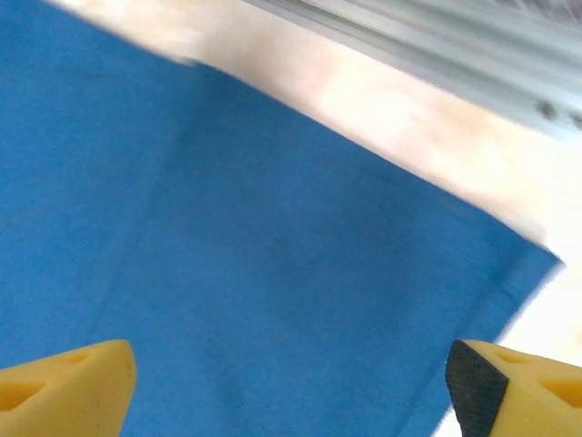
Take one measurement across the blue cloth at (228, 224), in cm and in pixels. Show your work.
Actual size ≈ 22.4 cm
Edge pixels: (130, 409), (290, 110)
Apparent size = √((290 − 130)² + (409 − 110)²) = 339 px
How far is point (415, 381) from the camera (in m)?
0.189
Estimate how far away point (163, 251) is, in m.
0.233
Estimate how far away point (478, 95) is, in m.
0.183
